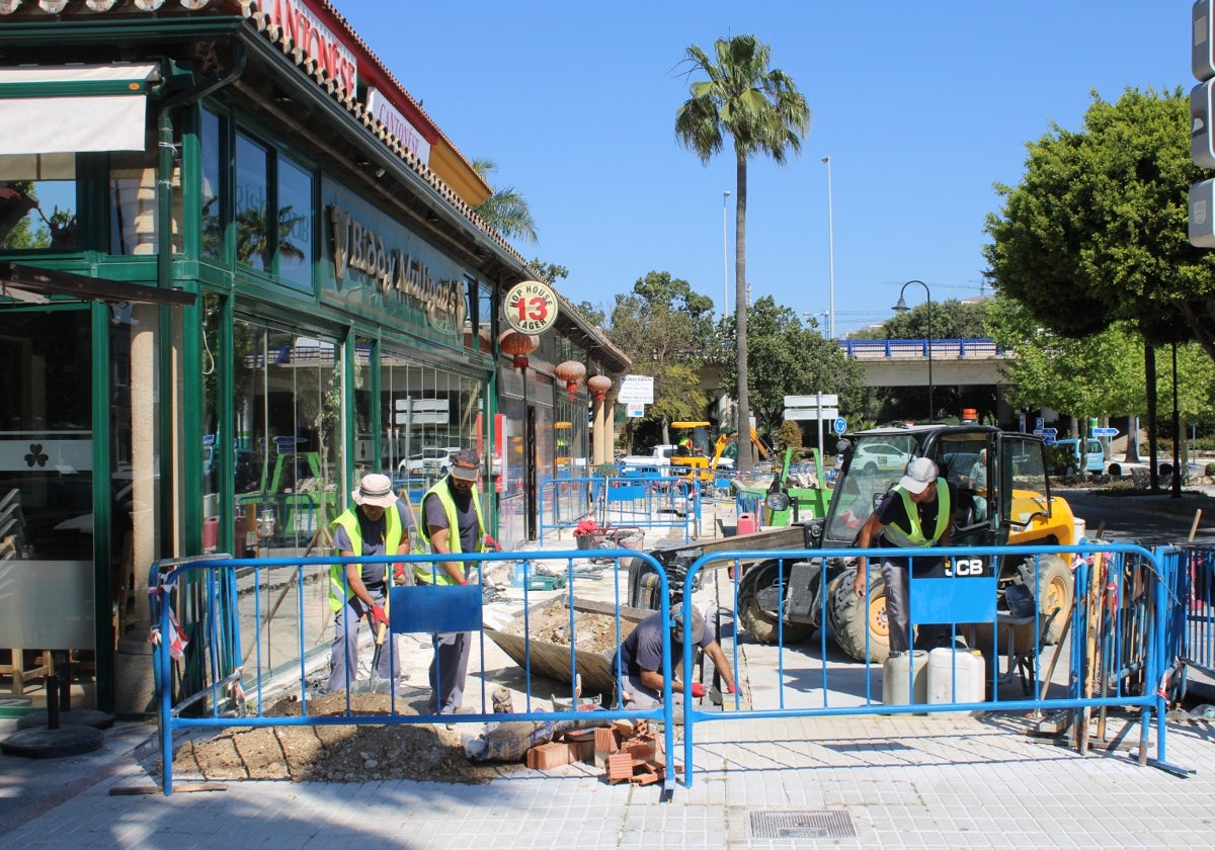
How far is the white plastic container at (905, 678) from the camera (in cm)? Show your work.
Edge pixels: (905, 651), (905, 705)
Real span ≈ 32.1 cm
Span in the image = 705 − 651 = 54 px
Focal length ≈ 1100 px
Distance from the camera = focal length × real span ÷ span in the image = 1100 × 32.1 ÷ 54 = 653.9 cm
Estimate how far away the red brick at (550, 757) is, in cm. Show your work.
Edge pixels: (525, 762), (570, 749)
Real span ≈ 25.2 cm
Span in the image = √((570 − 525)² + (762 − 749)²) = 47 px
Distance from the camera = focal length × real span ÷ span in the image = 1100 × 25.2 ÷ 47 = 589.8 cm
